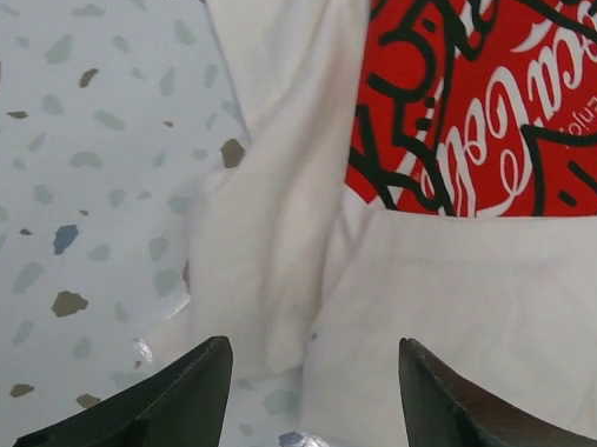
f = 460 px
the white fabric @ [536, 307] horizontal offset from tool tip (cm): right: 13.9
